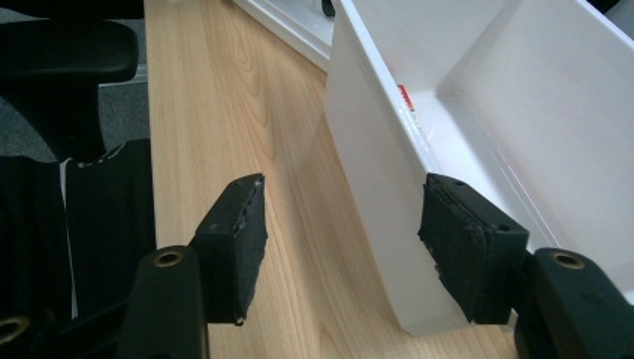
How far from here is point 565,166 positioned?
257 millimetres

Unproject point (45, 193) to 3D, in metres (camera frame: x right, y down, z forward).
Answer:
(-0.268, 0.014, 0.319)

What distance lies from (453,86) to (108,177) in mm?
371

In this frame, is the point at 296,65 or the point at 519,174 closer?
the point at 519,174

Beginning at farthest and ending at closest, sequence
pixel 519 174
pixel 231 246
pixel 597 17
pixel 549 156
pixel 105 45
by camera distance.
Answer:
pixel 105 45 > pixel 519 174 > pixel 549 156 > pixel 597 17 > pixel 231 246

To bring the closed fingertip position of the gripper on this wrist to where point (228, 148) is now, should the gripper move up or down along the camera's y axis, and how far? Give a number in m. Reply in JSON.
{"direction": "up", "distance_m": 0.033}

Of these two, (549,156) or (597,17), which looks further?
(549,156)

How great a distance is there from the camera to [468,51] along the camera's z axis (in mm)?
318

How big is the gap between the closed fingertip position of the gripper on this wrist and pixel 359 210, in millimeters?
143

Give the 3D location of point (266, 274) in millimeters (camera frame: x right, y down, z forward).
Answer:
(-35, 68, 232)

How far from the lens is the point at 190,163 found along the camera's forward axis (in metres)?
0.274

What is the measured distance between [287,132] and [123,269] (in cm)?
19.4

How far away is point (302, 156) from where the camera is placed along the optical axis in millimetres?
289

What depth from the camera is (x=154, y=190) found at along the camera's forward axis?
0.258 metres

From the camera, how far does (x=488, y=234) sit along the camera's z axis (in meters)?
0.071

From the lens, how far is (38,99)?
350 mm

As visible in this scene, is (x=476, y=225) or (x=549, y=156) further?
(x=549, y=156)

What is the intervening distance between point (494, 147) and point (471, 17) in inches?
4.82

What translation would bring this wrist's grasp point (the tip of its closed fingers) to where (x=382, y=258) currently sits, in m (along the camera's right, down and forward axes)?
(0.036, 0.047, 0.110)

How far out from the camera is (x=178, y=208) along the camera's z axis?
252 millimetres

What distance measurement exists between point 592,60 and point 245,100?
0.923 feet

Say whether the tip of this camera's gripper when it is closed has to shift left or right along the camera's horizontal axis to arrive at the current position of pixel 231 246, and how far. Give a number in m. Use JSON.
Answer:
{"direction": "left", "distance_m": 0.027}

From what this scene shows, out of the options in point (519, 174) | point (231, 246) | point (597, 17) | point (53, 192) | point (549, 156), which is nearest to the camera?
point (231, 246)

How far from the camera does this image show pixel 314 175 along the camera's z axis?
0.917 feet

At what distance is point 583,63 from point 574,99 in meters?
0.026

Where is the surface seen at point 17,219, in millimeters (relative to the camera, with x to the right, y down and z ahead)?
(-259, 35, 279)

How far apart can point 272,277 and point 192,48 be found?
26.3 cm
